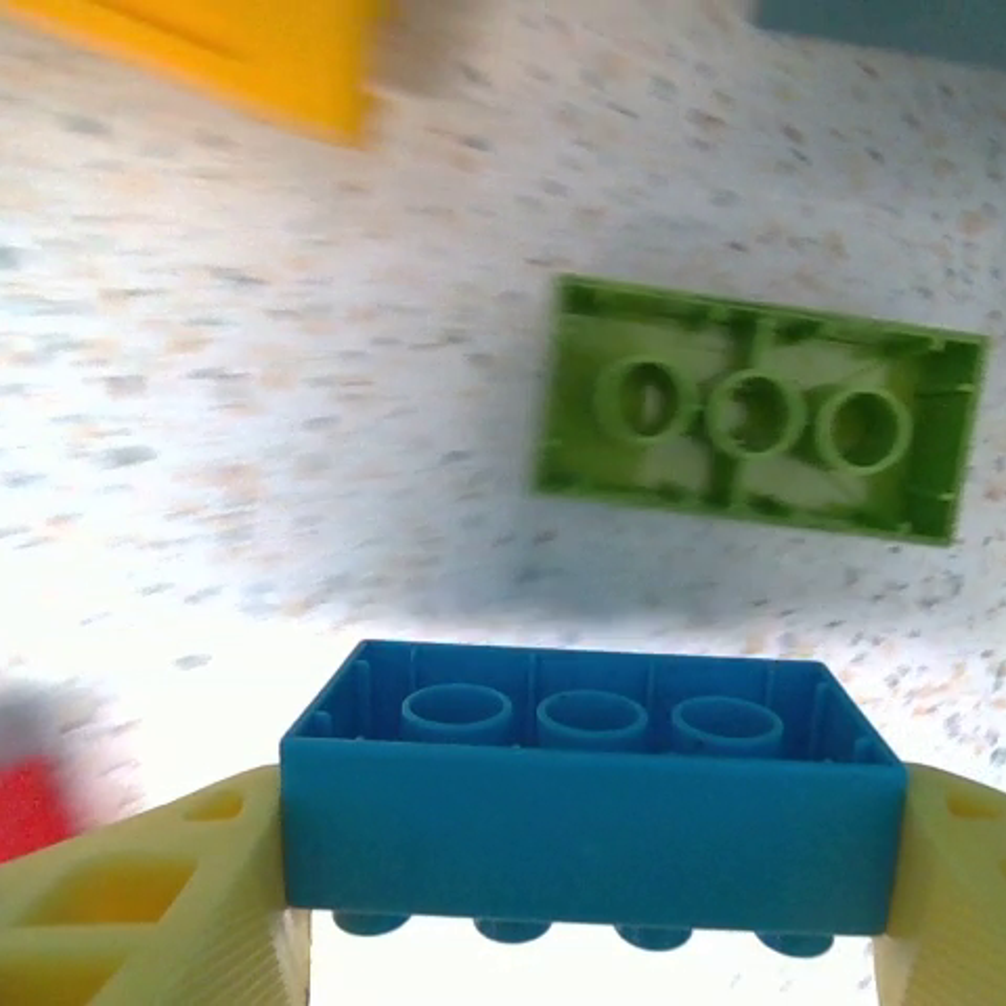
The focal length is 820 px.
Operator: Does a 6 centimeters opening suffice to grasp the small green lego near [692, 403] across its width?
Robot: yes
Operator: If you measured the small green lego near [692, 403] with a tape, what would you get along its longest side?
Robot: 6.2 centimeters
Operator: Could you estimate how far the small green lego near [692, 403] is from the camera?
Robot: 11.9 centimeters
